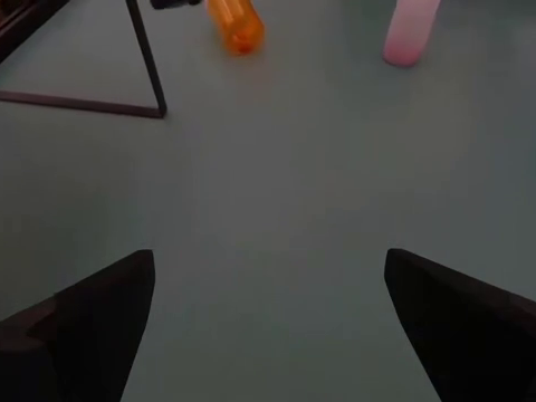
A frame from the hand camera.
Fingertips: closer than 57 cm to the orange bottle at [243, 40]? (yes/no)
yes
